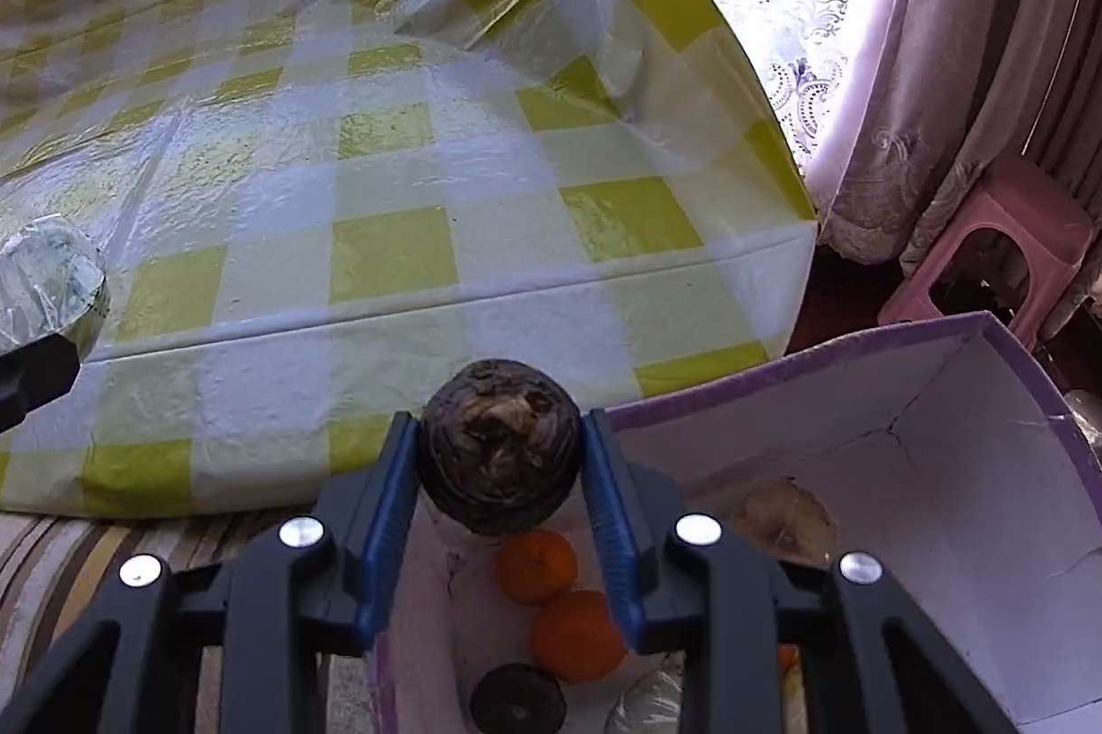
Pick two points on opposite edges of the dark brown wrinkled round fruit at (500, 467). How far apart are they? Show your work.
True span: about 3.8 cm
Edge pixels: (500, 359), (500, 535)
Span in the image = 535 - 359 = 176 px
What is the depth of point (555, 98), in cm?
33.5
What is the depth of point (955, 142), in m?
0.718
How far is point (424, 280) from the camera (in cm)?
23.3
